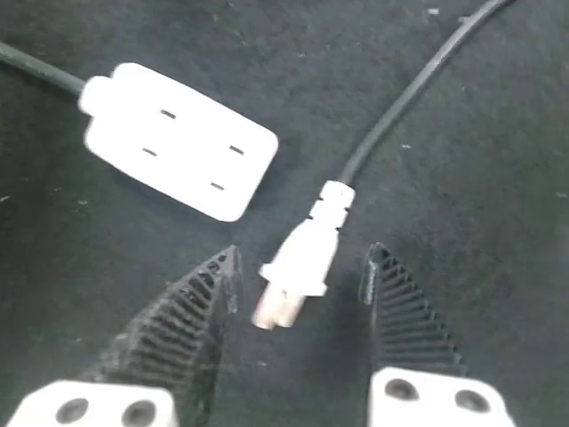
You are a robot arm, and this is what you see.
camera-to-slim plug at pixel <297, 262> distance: 12 cm.
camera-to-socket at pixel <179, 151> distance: 11 cm.
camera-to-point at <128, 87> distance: 11 cm.
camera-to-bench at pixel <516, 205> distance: 14 cm.
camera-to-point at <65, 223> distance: 14 cm.
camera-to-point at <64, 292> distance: 14 cm.
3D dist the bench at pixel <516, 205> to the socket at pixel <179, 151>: 11 cm.
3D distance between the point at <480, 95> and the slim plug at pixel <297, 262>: 8 cm.
